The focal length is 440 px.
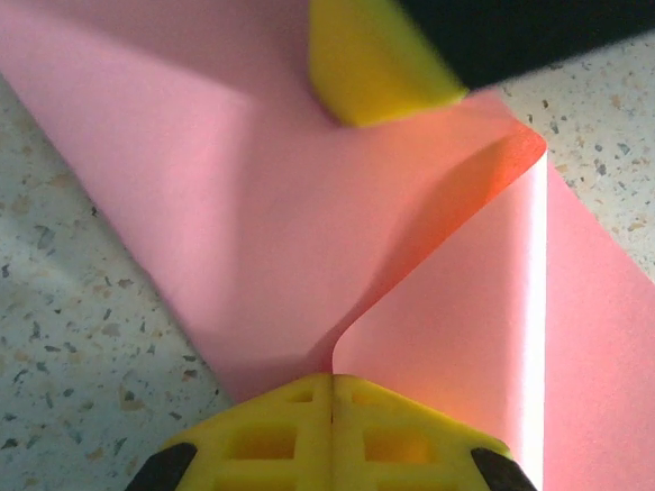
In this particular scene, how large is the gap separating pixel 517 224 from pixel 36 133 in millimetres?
113

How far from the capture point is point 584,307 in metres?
0.109

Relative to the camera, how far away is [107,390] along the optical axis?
90mm

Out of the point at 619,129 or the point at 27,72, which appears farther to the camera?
the point at 619,129

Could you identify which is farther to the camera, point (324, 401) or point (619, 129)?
point (619, 129)

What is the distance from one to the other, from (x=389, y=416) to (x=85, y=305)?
0.216ft

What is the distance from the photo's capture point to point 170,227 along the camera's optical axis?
0.096 meters

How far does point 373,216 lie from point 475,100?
0.135 ft

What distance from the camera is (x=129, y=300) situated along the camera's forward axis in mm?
93

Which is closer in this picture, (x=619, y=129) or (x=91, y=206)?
(x=91, y=206)

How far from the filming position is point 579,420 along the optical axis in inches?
4.17

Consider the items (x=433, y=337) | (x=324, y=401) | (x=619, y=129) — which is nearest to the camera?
(x=324, y=401)

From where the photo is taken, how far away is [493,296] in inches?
3.99

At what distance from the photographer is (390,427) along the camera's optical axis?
71 millimetres

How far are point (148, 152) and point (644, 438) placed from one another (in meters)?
0.137

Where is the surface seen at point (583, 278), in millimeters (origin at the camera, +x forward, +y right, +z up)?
(110, 65, -8)

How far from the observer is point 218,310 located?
9.5cm

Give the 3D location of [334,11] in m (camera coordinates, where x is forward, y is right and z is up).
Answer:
(0.074, 0.001, 0.040)

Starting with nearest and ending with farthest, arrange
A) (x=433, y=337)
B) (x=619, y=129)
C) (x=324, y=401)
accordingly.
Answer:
1. (x=324, y=401)
2. (x=433, y=337)
3. (x=619, y=129)

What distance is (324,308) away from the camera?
0.098 metres

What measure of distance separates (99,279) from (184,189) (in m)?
0.026

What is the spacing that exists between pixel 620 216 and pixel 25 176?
0.475ft

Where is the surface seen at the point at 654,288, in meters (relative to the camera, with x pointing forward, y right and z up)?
(0.112, 0.084, -0.011)
